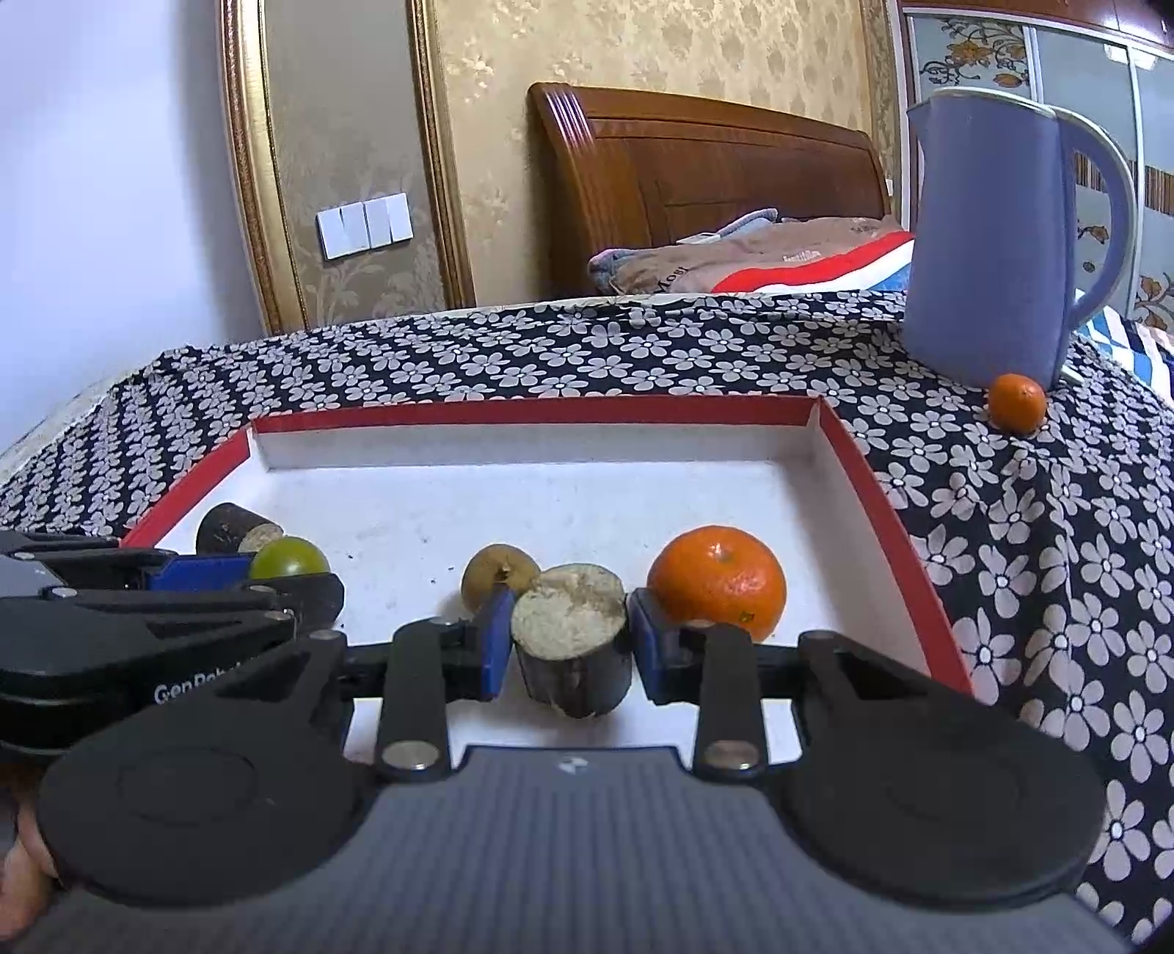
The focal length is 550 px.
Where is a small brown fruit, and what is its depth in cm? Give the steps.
Position in the image: (507, 564)
Opposite edges: (460, 588), (532, 558)
Apparent span = √((532 − 460)² + (588 − 558)²) = 78 px
Real span ≈ 2.7 cm
Depth = focal length × real span ÷ apparent span = 550 × 2.7 ÷ 78 = 19.0 cm
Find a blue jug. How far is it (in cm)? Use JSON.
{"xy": [992, 273], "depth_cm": 29.6}
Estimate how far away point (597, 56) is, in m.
1.068
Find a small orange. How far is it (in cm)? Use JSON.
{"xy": [1017, 402], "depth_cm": 25.8}
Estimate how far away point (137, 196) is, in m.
0.648
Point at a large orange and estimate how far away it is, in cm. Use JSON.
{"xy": [719, 574], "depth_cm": 15.6}
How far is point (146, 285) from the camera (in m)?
0.723
